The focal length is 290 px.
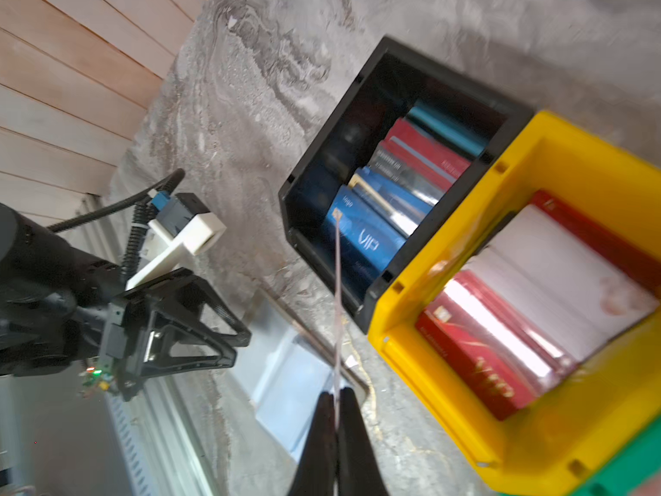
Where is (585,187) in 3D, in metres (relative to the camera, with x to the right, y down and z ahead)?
(0.150, -0.034, 0.167)

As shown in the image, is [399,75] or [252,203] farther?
[252,203]

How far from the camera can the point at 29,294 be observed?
22.3 cm

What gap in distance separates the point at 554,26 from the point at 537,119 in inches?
5.50

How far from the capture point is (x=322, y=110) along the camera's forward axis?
1.083ft

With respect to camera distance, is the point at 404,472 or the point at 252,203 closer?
the point at 404,472

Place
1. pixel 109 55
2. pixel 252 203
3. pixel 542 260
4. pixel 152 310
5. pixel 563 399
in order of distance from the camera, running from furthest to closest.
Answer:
1. pixel 109 55
2. pixel 252 203
3. pixel 152 310
4. pixel 542 260
5. pixel 563 399

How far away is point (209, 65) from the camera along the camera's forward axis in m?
0.450

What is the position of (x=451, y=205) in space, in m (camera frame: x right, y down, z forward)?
(0.074, -0.024, 0.174)

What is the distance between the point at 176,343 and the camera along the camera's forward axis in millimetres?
275

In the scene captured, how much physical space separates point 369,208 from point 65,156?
625 millimetres

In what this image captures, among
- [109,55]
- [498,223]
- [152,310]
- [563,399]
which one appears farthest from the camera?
[109,55]

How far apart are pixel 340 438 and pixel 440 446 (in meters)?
0.208

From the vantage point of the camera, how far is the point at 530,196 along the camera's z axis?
0.213 meters

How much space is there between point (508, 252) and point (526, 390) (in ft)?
0.290

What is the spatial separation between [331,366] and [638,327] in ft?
0.718

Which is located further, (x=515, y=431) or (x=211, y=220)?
(x=211, y=220)

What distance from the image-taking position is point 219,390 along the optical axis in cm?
35.6

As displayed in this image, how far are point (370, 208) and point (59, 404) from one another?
2.238 ft

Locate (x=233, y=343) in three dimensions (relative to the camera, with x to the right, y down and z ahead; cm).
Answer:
(-9.2, 8.5, 27.9)

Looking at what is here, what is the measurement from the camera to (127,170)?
0.535m

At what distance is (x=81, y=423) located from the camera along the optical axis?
0.500m

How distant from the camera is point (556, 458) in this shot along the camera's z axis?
5.48 inches
